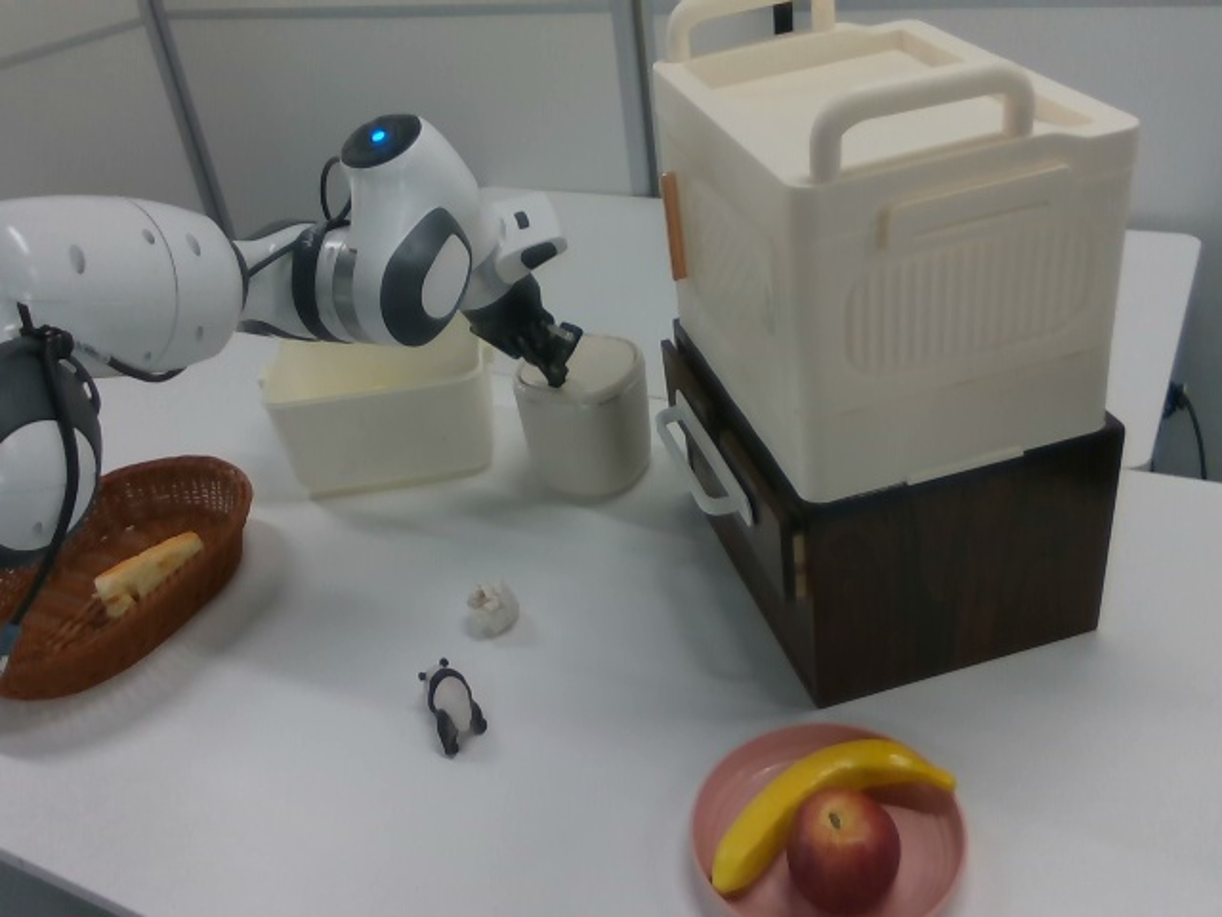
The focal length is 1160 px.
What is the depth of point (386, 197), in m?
0.90
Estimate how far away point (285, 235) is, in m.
0.94
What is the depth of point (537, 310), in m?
1.08
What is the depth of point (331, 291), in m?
0.91
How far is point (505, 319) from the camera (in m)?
1.06
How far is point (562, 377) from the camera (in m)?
1.18
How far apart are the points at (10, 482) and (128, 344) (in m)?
0.14
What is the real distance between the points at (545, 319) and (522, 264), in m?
0.09
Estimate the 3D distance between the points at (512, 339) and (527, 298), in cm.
7.6
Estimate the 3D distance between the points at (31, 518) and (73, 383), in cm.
8.2
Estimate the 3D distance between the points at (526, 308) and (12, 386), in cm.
54.8
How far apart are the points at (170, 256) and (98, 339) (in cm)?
6.9
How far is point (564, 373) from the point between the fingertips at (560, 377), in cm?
1.6
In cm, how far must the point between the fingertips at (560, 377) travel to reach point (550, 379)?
1.7
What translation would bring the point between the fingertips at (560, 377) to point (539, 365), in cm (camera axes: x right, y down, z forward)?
-2.0, -0.9, -3.1
